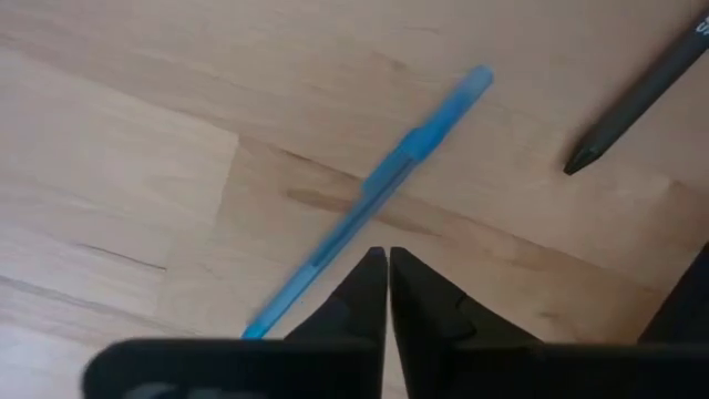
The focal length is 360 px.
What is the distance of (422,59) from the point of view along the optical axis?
0.130m

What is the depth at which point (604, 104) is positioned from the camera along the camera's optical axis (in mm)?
136

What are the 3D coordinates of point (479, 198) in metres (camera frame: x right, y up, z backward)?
(0.051, 0.000, -0.148)

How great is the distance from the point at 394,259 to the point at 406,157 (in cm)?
6.0

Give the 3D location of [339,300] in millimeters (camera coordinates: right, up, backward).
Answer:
(-3, -19, -68)

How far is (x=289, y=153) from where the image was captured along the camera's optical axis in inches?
5.54

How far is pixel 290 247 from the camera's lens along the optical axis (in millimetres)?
154

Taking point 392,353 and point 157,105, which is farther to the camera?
point 392,353

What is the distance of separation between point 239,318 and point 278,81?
10.7 centimetres

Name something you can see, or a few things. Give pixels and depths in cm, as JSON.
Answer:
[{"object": "black pen", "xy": [643, 94], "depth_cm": 13.0}, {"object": "blue pen", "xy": [371, 200], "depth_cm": 14.7}]

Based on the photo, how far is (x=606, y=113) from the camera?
13.7 centimetres

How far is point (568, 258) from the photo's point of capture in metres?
0.158

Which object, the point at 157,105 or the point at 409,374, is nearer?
the point at 409,374

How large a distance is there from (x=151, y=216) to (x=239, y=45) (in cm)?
7.9

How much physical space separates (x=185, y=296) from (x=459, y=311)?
0.455ft

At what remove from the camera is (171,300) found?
16.3 cm

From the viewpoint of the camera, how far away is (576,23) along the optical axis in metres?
0.127
